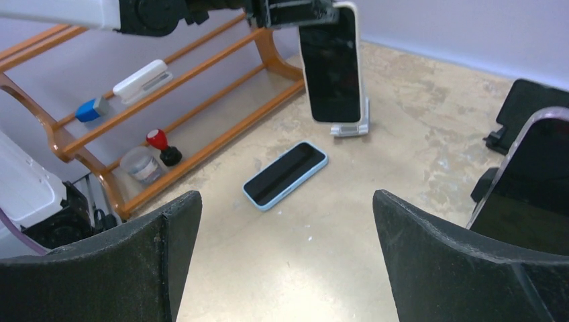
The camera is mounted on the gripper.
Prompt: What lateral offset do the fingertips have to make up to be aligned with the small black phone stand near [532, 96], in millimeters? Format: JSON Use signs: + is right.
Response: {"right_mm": 317}

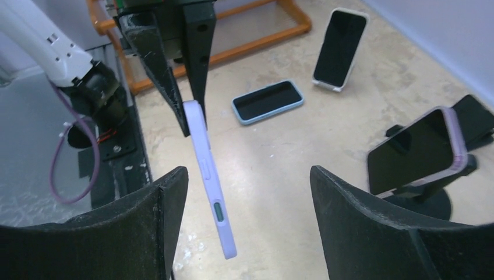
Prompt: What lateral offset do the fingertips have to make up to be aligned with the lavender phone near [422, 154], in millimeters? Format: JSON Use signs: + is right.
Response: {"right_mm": 195}

